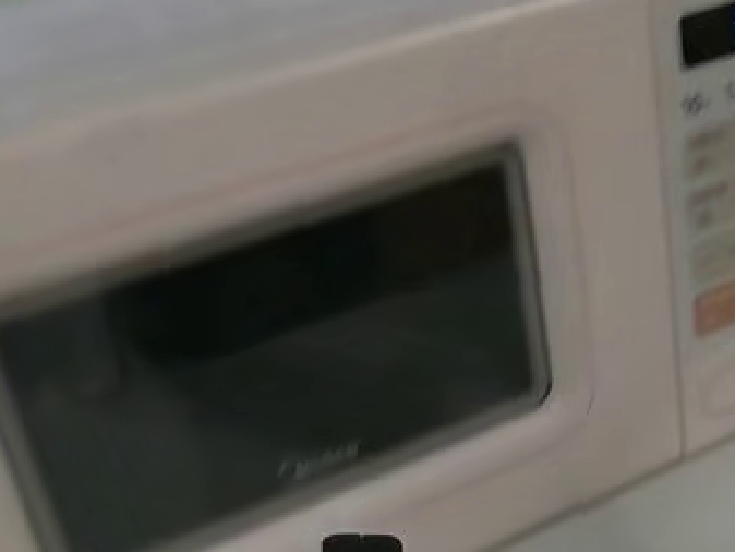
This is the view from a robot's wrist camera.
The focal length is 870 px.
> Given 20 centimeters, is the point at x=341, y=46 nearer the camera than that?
no
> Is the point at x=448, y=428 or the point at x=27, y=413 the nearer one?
the point at x=27, y=413
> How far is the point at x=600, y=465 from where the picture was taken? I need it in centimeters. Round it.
42 centimeters
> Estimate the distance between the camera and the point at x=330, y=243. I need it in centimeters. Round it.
33 centimeters
